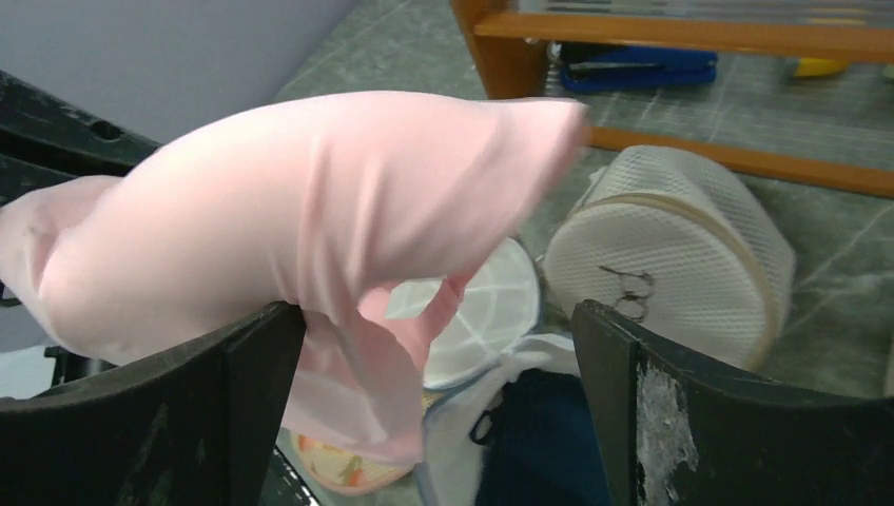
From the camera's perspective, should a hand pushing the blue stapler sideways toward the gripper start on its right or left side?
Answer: right
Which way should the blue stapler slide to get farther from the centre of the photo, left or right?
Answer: right
